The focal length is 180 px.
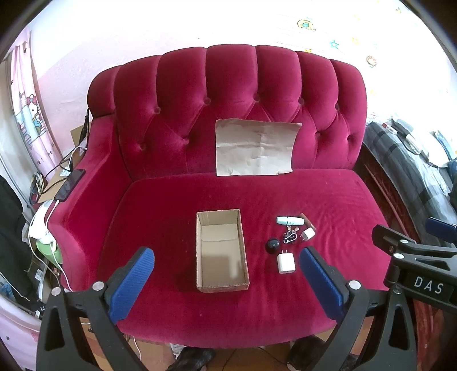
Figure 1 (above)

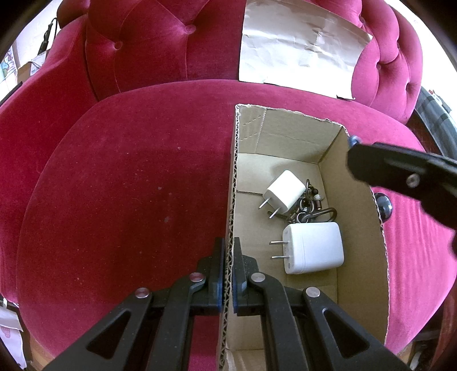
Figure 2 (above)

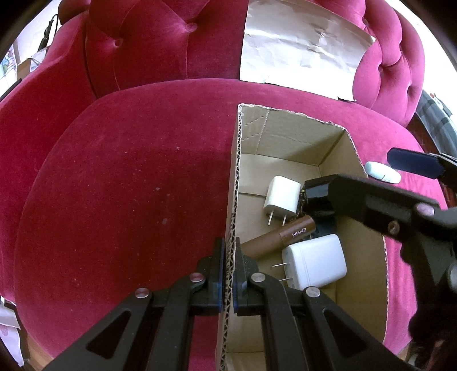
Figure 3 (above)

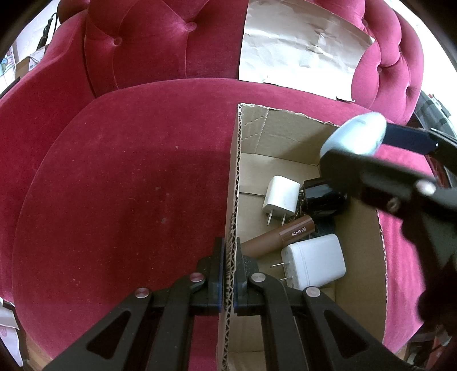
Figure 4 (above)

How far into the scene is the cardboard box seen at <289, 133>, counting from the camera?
0.168 m

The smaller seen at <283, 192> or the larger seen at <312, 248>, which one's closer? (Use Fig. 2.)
the larger

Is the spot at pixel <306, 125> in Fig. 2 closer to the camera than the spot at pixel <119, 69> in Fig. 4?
yes

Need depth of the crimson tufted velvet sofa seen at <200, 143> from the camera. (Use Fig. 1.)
0.641 m

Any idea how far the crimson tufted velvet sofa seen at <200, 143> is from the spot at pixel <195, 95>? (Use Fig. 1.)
0.187 m

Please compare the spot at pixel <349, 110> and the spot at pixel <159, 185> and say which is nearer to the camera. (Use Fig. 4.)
the spot at pixel <159, 185>

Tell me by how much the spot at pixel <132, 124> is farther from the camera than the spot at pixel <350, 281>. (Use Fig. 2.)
0.128 m

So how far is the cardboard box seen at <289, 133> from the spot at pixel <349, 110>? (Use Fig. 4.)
0.296 m

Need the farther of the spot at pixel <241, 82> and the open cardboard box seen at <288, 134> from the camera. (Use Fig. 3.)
the spot at pixel <241, 82>

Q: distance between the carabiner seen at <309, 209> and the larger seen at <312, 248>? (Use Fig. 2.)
0.044 m

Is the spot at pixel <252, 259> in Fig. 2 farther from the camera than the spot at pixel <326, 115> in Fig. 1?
no

